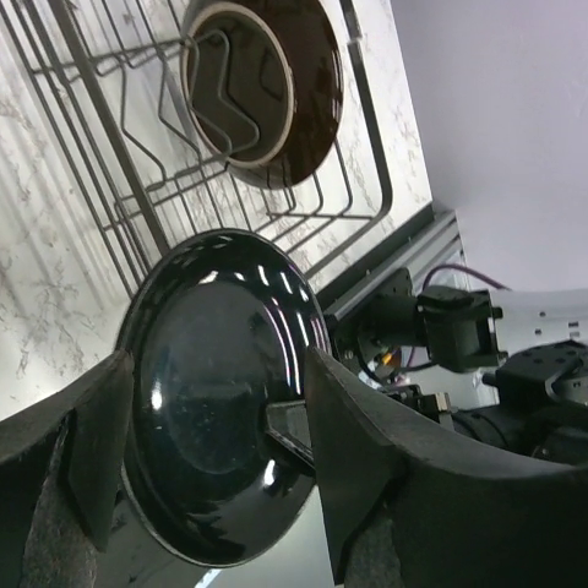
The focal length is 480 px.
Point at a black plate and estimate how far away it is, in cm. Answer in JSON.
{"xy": [222, 321], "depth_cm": 23.0}
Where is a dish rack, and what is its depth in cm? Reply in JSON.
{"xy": [99, 60], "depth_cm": 35.8}
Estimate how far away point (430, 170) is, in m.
0.78
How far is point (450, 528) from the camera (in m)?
0.06
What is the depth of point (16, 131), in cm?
31.7
